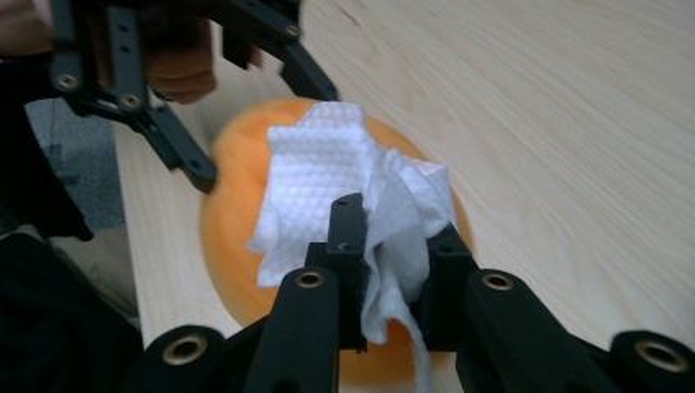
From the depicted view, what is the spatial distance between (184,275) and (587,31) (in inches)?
16.61

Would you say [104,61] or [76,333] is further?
[76,333]

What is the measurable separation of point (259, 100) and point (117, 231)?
7.47 inches

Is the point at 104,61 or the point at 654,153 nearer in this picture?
the point at 104,61

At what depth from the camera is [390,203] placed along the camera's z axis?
0.082 meters

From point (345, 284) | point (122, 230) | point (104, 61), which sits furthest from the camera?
point (122, 230)

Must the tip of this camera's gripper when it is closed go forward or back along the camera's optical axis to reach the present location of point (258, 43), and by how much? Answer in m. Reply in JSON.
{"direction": "forward", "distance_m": 0.065}

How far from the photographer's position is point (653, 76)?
30.5cm

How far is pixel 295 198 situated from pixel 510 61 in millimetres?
310

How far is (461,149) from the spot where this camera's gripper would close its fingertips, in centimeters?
18.3

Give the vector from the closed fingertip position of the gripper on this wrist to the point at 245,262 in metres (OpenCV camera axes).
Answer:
(-0.041, 0.015, 0.002)

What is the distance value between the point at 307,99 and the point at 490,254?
0.472 ft

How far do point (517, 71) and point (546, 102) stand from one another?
4.6 cm

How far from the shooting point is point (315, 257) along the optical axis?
78 millimetres

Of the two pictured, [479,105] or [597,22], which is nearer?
[479,105]

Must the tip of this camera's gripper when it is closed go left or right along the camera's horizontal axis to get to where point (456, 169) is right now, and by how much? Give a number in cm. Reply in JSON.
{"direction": "right", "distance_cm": 7.1}

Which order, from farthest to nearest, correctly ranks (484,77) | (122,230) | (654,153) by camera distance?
(122,230), (484,77), (654,153)

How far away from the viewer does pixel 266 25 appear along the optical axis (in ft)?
0.557

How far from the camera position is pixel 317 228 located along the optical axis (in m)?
0.097

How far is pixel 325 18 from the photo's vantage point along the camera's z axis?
40.2 centimetres

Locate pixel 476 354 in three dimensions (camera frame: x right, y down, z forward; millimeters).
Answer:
(24, 29, 66)

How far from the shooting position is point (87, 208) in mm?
1157

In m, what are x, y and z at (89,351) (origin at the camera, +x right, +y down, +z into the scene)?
(-0.169, 0.102, 0.231)

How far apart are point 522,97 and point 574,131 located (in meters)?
0.051

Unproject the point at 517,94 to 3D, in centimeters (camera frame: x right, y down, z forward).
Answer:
(14.6, -8.8, 30.4)

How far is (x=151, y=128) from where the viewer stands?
14.6 cm

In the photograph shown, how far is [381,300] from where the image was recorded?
7.7 centimetres
